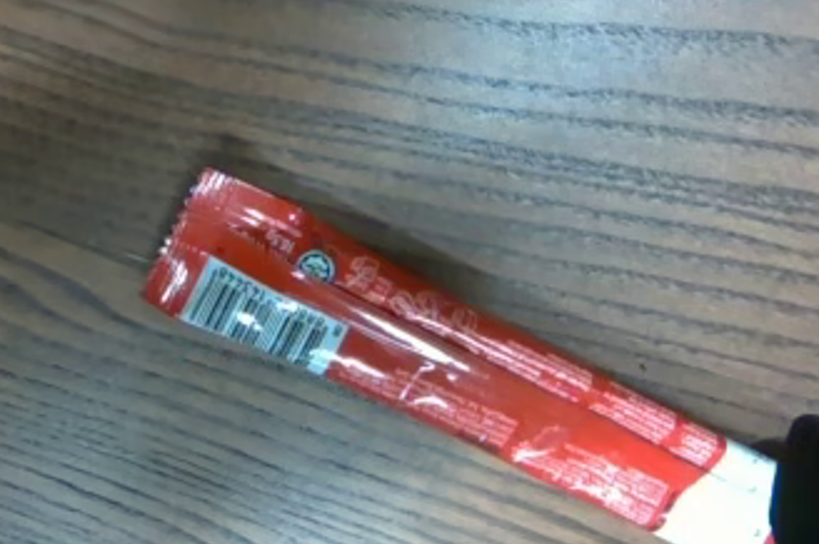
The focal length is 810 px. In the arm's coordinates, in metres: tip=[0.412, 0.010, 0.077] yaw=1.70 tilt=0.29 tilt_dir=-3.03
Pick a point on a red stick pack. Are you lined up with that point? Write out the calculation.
Red stick pack: pixel (240, 283)
Spot straight below the gripper: (323, 282)
Error right in the picture ≈ -0.017 m
Error up in the picture ≈ -0.001 m
Picture right, in the arm's axes = (cos(yaw), sin(yaw)) = (cos(1.70), sin(1.70)) = (-0.129, 0.992)
Picture up, in the arm's axes = (-sin(yaw), cos(yaw)) = (-0.992, -0.129)
Move = error right * picture right + error up * picture up = -0.017 * (-0.129, 0.992) + (-0.001) * (-0.992, -0.129) = (0.003, -0.017) m
New position = tip + move = (0.412, 0.010) + (0.003, -0.017) = (0.415, -0.007) m
Length of the move = sqrt(0.003^2 + (-0.017)^2) = 0.017 m
Lined up (within 0.02 m)? 0.017 < 0.02, so yes
